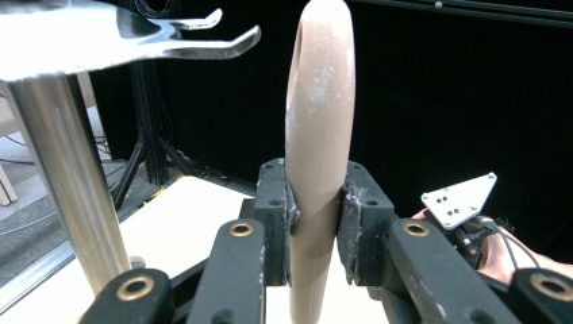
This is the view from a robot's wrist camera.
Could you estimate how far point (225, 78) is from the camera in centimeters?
Roughly 121.6 centimeters.
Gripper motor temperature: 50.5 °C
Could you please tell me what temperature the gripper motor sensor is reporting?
The gripper motor temperature is reported as 50.5 °C.
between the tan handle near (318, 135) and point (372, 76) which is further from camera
Point (372, 76).
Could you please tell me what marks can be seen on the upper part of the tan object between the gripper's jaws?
Whitish smudges
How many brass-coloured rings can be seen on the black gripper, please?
Four
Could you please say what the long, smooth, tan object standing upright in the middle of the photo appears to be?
It appears to be a handle.
